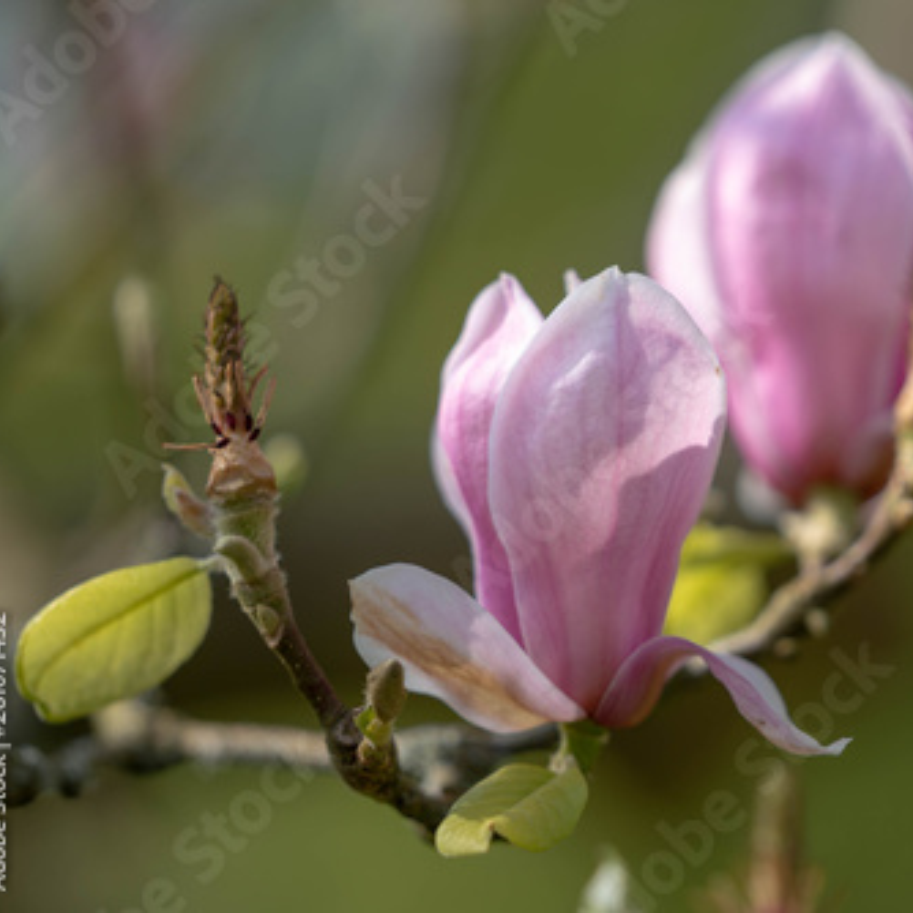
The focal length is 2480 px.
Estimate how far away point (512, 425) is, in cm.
34.0
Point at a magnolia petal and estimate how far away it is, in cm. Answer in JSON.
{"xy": [815, 261], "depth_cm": 44.7}
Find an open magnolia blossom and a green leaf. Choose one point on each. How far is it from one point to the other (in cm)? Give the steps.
Open magnolia blossom: at (569, 515), depth ≈ 34.7 cm
Green leaf: at (113, 638), depth ≈ 33.7 cm
Offset in the image plane ≈ 6.4 cm
Depth offset = 34.7 − 33.7 = 1.0 cm
Distance = √(offset in the image plane² + depth offset²) = √(6.4² + 1.0²) = 6.5 cm
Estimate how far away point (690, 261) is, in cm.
46.2
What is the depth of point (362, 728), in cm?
34.1
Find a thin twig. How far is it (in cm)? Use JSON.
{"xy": [851, 559], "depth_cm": 43.4}
